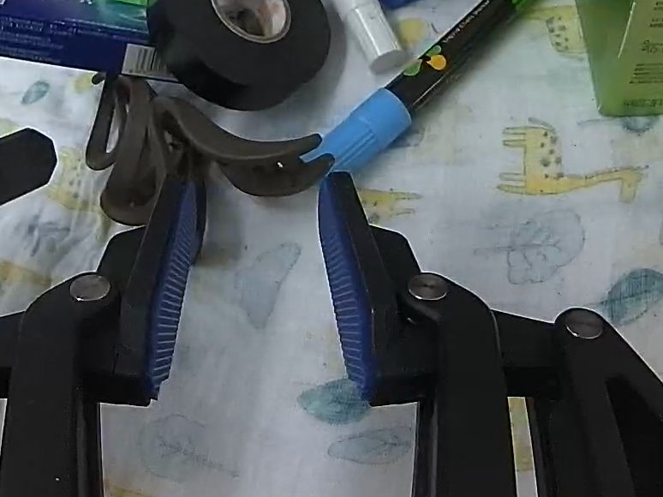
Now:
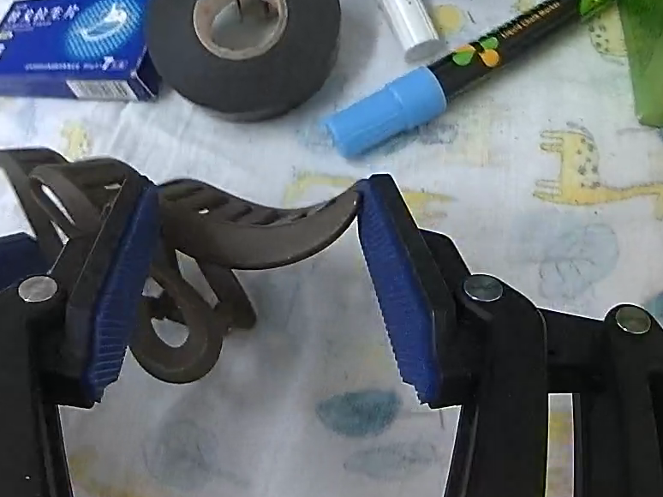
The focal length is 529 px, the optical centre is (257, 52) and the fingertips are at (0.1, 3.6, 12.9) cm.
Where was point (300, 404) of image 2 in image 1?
[283, 395]
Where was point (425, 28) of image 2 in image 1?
[388, 40]
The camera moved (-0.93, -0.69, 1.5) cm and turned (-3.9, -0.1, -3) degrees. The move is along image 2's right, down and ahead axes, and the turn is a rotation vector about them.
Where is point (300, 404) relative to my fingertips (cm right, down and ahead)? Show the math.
In image 1: (283, 395)
Lens distortion: too large to triangulate
Depth by eye: about 12.8 cm
Right of the camera: about 1.2 cm
Down from the camera: about 10.2 cm
Offset = (right, down, depth) - fingertips = (1.2, 10.2, 12.8) - (0.1, 3.6, 12.9) = (1.1, 6.6, -0.1) cm
Between the fingers? no
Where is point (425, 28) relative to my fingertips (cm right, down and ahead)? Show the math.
In image 1: (388, 40)
Lens distortion: too large to triangulate
Depth by eye: about 18.6 cm
Right of the camera: about 6.1 cm
Down from the camera: about -0.9 cm
Offset = (right, down, depth) - fingertips = (6.1, -0.9, 18.6) - (0.1, 3.6, 12.9) = (6.0, -4.5, 5.7) cm
Between the fingers? no
